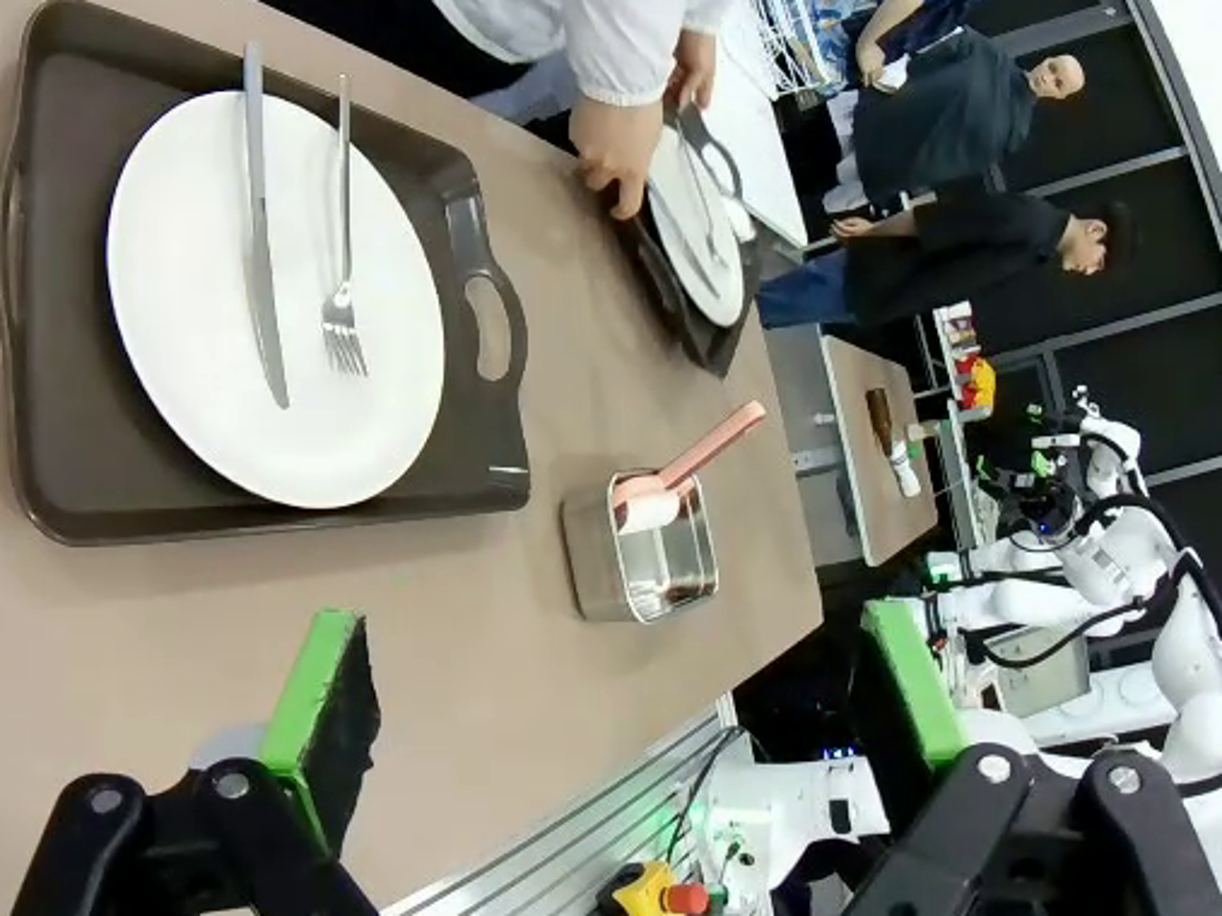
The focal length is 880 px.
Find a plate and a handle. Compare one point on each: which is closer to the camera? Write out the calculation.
Plate: pixel (350, 432), depth ≈ 50.8 cm
Handle: pixel (753, 413), depth ≈ 72.4 cm
Comparison: 50.8 < 72.4
Closer to the camera: plate
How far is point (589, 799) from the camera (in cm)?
88.3
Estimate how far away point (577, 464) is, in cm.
75.7
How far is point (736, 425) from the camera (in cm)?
72.7
